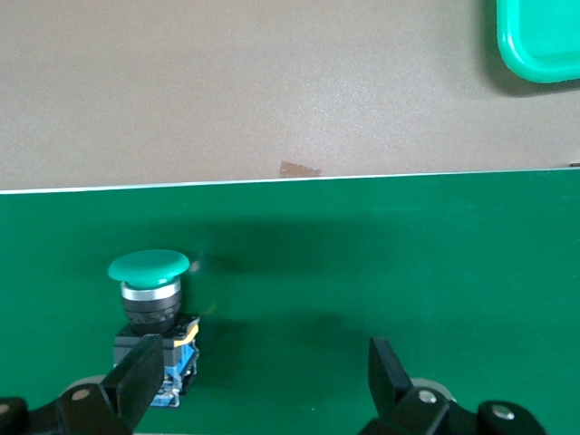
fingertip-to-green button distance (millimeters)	70
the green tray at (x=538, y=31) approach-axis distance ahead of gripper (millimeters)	84
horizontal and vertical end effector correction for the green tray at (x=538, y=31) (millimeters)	173 to the right, 174 up
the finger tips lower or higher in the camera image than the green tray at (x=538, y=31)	lower
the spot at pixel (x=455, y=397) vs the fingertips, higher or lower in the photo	lower
